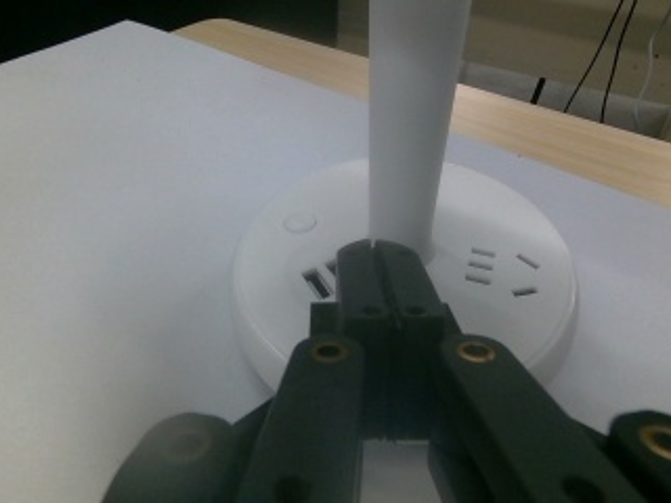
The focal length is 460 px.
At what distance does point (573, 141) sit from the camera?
0.29 metres

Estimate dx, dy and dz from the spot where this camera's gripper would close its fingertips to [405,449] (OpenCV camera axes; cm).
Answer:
(1.2, 5.1, 2.1)

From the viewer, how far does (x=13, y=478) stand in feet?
0.44

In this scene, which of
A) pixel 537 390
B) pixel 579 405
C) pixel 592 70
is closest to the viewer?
pixel 537 390

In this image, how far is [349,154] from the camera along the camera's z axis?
251 mm

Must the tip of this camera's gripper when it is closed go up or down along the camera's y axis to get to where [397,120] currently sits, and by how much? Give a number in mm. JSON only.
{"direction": "up", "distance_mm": 38}

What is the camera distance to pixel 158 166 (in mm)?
250

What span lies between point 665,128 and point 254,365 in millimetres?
1341

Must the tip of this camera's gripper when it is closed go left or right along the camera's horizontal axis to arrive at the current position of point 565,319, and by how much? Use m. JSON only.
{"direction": "right", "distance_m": 0.058}

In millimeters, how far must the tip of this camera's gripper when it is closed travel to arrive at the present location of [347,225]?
53

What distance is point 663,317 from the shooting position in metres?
0.17

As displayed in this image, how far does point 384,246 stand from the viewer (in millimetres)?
127

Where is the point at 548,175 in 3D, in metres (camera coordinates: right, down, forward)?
(0.107, -0.039, 0.230)

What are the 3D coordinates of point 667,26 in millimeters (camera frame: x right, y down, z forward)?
(740, -502, 1011)

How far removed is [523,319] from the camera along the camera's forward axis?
131 millimetres

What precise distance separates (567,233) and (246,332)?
14.5 cm

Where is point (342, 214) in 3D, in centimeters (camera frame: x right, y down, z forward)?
(0.3, -1.3, 16.8)

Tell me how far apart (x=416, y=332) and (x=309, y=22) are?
121.7 centimetres

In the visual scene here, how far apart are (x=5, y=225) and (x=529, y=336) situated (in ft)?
0.78

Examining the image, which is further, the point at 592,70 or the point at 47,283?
the point at 592,70

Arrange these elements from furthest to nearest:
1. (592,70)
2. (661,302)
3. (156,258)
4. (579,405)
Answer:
(592,70) > (156,258) > (661,302) > (579,405)

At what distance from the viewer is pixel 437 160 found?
12.1 centimetres

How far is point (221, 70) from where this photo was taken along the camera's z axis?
33.8cm

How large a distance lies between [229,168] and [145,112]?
9.7cm

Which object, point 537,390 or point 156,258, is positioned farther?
point 156,258

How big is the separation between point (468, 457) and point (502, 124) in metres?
0.28

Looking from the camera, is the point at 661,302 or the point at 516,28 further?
the point at 516,28
